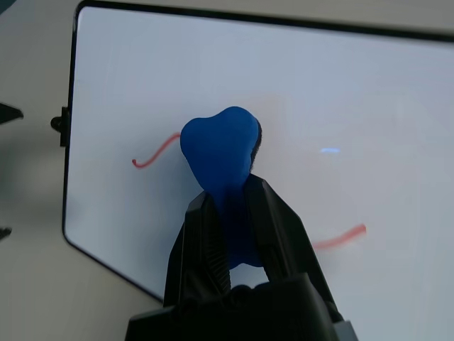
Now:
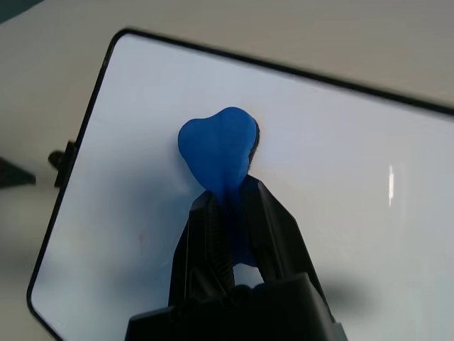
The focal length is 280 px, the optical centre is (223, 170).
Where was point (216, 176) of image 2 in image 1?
moved
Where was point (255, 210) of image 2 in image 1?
on the gripper
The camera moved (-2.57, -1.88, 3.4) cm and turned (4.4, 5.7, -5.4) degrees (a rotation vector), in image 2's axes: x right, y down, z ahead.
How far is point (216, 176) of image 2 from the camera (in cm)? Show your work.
Same point in image 1: it moved, so can't triangulate
Depth by eye ≈ 12.9 cm
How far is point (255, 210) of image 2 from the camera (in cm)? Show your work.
Same point in image 1: it moves with the camera, so can't triangulate
Depth by eye ≈ 9.5 cm
